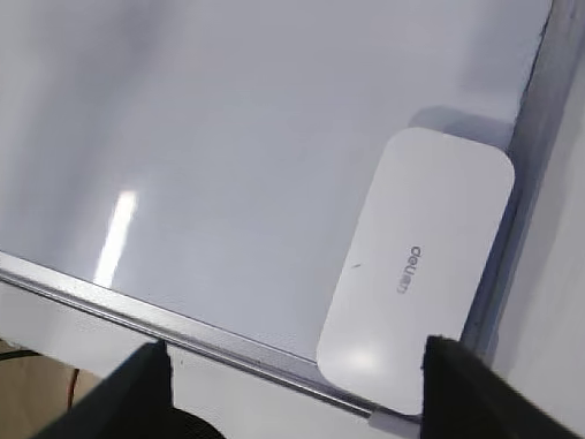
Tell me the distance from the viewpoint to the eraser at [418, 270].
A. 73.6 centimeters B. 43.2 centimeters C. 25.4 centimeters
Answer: C. 25.4 centimeters
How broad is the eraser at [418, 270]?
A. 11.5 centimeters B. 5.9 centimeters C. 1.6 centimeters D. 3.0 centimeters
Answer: B. 5.9 centimeters
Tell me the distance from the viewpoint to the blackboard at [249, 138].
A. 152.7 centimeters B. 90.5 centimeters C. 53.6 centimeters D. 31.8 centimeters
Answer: D. 31.8 centimeters
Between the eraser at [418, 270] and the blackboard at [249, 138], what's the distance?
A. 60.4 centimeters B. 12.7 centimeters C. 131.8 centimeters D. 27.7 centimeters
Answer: B. 12.7 centimeters
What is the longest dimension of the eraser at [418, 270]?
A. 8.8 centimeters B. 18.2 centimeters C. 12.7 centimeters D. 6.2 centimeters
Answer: C. 12.7 centimeters
